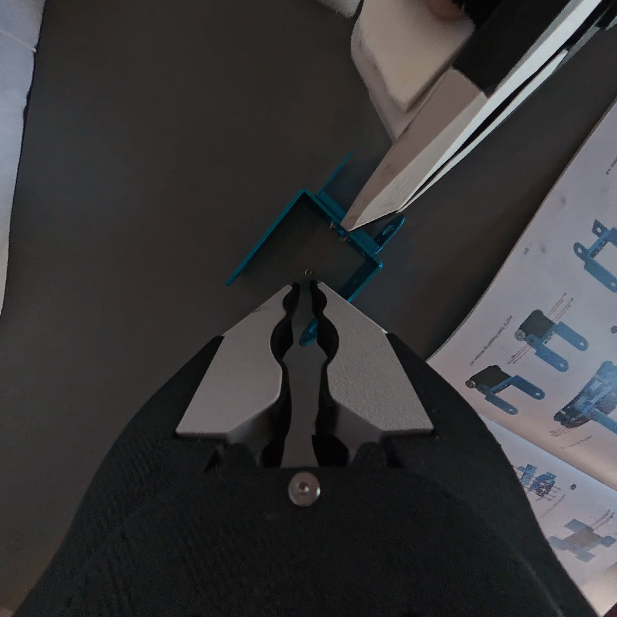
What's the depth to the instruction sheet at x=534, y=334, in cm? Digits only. 16.5
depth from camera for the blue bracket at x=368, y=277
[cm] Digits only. 13.7
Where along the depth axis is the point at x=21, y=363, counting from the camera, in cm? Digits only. 15.7
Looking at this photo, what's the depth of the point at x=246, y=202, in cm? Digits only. 14.4
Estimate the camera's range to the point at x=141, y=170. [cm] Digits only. 13.6
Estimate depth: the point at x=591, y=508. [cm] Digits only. 22.0
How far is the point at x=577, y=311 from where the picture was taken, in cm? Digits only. 16.6
